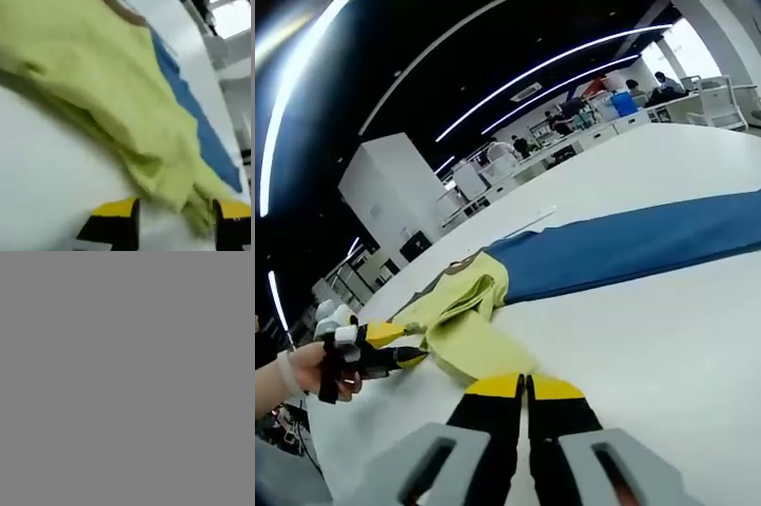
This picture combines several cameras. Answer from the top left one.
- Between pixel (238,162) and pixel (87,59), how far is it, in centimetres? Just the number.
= 55.0
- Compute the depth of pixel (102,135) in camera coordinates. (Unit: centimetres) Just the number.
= 12.1
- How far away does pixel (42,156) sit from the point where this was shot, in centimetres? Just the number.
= 8.8
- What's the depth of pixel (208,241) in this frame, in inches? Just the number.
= 6.9
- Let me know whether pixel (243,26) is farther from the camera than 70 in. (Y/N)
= Y
